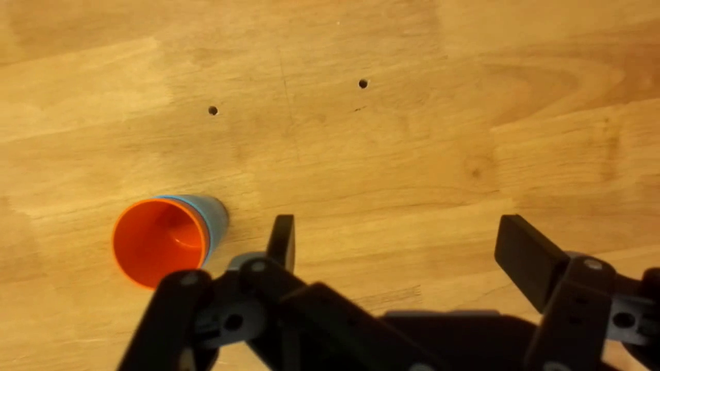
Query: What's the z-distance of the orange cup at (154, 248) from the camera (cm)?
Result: Roughly 36.3 centimeters.
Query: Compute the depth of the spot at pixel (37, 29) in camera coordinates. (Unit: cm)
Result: Roughly 40.1 centimeters.
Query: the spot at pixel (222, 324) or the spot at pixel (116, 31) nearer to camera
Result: The spot at pixel (222, 324).
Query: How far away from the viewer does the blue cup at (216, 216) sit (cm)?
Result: Roughly 36.8 centimeters.
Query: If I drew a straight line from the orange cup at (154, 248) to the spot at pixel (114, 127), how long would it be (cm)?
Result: Roughly 14.6 centimeters.
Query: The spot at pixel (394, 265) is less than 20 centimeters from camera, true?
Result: No.
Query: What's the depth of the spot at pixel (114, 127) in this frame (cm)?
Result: Roughly 40.9 centimeters.
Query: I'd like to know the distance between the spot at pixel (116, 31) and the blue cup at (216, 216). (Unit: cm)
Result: Roughly 22.5 centimeters.
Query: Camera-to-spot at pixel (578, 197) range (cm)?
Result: Roughly 39.5 centimeters.
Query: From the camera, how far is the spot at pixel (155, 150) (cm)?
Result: Roughly 40.9 centimeters.
